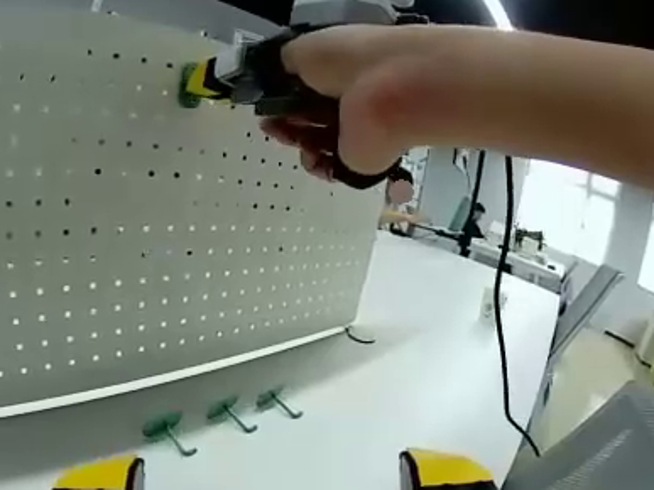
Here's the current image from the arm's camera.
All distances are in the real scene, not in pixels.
<question>I'd like to know the distance between the spot at <548, 215> and the spot at <379, 392>. Reply in plain English.</question>
<answer>approx 5.621 m</answer>
<question>Give me the depth of the spot at <548, 215>. Reply in plain English.</question>
<answer>The camera is 4.834 m from the spot at <548, 215>.</answer>
<question>Please tell me the depth of the spot at <24, 112> as seen from the camera. Reply in plain English.</question>
<answer>About 0.186 m from the camera.</answer>
<question>Now find how far the spot at <531, 218> is from the spot at <188, 430>. Reply in plain English.</question>
<answer>Roughly 5.807 m.</answer>
<question>Tell me whether the spot at <188, 430> is closer to the camera than the spot at <301, 16>.</question>
<answer>Nope</answer>
<question>camera to the spot at <379, 392> distance pls
Reply in plain English.</question>
<answer>Its depth is about 0.442 m.</answer>
<question>Camera-to-spot at <531, 218> range? Reply in plain English.</question>
<answer>I'd say 4.972 m.</answer>
<question>Give the depth of the spot at <426, 171> relative to the camera. Reply in plain English.</question>
<answer>Estimated at 5.474 m.</answer>
